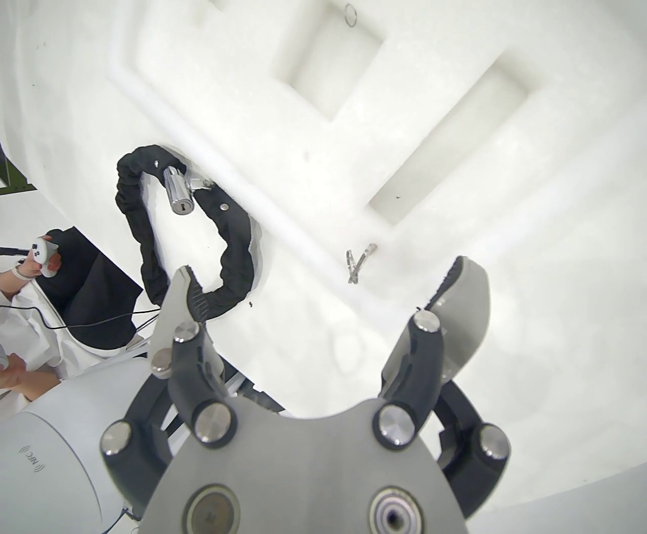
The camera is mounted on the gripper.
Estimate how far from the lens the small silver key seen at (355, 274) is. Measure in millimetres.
159

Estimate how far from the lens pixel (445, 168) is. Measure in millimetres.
126

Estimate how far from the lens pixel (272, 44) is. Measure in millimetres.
135

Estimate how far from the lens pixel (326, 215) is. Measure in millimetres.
160

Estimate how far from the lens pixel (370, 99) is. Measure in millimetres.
127

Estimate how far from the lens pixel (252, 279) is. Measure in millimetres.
243

